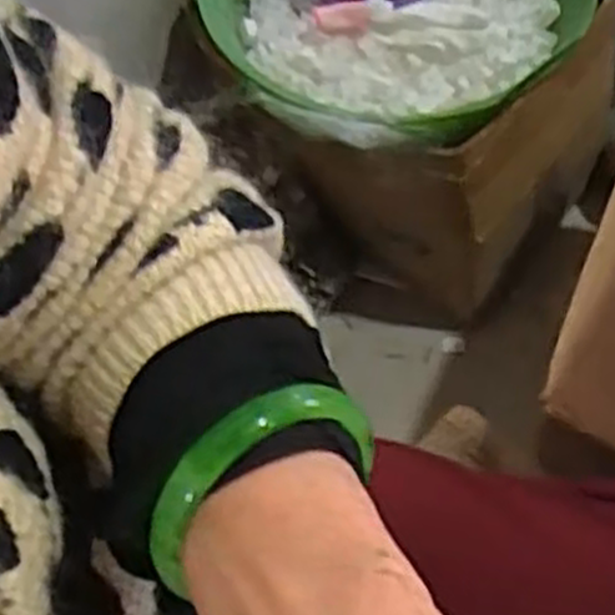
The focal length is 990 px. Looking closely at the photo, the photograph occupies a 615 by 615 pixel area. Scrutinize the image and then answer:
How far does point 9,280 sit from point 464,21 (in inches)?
29.11

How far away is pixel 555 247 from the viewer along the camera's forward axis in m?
1.19

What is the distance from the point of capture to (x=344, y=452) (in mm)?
288

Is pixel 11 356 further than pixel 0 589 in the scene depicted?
Yes

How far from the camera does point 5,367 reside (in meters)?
0.34

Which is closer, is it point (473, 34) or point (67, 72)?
point (67, 72)

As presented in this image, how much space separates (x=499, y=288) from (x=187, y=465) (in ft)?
3.20

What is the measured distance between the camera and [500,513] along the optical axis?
1.275 ft

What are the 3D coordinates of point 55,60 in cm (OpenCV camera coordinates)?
(-7.7, -7.6, 31.3)

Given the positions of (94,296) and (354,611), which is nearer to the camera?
(354,611)

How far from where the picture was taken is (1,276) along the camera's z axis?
295mm

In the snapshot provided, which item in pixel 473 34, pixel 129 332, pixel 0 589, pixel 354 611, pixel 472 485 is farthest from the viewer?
pixel 473 34

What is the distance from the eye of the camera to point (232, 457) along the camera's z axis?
0.28 m

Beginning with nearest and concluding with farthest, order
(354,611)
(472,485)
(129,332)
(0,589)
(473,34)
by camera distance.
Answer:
(354,611) → (0,589) → (129,332) → (472,485) → (473,34)

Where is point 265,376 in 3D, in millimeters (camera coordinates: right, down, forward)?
(-12, 20, 298)

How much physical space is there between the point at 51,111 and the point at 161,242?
5.3 centimetres

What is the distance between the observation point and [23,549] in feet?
0.97

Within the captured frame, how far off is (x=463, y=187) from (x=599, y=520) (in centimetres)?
59.2

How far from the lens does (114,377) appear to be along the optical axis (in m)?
0.32

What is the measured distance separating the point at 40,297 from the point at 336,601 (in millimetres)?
138

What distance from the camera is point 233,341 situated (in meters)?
0.31

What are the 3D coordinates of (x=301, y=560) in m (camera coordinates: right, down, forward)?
(-0.001, 0.064, 0.255)

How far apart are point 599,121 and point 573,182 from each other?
82mm
